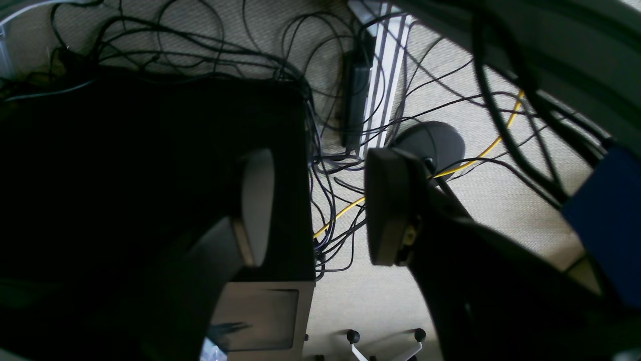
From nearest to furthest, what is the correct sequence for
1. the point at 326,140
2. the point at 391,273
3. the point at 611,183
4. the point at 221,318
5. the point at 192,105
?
the point at 611,183 → the point at 221,318 → the point at 192,105 → the point at 326,140 → the point at 391,273

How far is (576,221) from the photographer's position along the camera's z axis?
0.136 meters

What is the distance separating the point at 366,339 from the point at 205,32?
4.772ft

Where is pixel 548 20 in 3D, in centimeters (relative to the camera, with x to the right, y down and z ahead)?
(13.5, -9.9, 16.2)

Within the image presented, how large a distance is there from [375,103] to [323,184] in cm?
26.2

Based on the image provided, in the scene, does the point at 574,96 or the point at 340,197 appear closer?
the point at 574,96

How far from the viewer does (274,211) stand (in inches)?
11.64

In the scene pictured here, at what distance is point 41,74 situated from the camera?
56.3 cm

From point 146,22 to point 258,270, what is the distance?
1.821 feet

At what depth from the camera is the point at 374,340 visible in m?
1.387

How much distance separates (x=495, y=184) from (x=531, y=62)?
826 millimetres

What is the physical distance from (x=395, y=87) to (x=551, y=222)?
0.871 meters

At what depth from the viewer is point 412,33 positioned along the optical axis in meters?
0.588

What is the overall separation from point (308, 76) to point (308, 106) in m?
0.087

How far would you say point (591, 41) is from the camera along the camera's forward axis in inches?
5.57

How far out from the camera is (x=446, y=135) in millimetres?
735

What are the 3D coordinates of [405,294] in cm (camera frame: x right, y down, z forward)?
(33.4, 46.3, 113.3)

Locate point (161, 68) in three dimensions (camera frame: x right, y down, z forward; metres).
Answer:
(-0.346, -0.241, 0.568)

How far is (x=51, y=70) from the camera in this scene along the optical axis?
559 millimetres

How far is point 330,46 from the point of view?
564 mm

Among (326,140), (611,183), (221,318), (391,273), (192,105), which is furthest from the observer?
(391,273)

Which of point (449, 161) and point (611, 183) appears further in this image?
point (449, 161)

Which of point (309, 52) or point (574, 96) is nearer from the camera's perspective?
point (574, 96)
